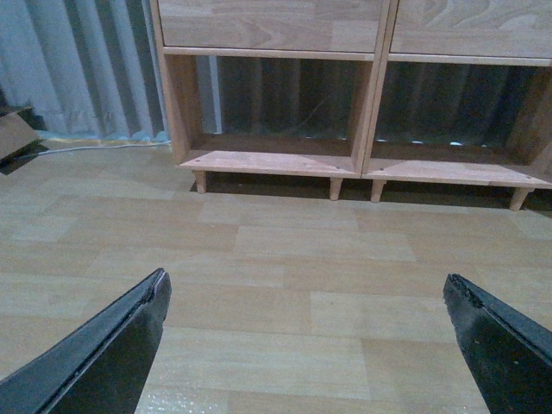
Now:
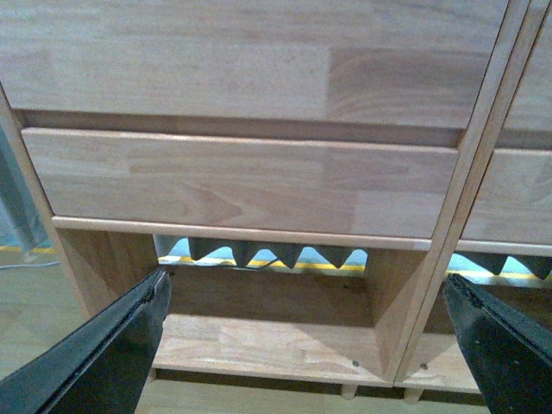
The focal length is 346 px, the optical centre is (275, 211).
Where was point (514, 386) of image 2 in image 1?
on the gripper
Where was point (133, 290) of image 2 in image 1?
on the gripper
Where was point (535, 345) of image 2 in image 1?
on the gripper
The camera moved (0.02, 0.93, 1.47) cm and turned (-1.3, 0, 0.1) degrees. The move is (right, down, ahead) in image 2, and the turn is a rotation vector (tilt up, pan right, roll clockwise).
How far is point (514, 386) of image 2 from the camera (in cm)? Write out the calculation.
Same point in image 1: it moves with the camera, so can't triangulate
Depth by eye ≈ 7.6 cm
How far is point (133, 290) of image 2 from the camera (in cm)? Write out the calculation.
Same point in image 1: it moves with the camera, so can't triangulate
Depth by eye ≈ 8.8 cm
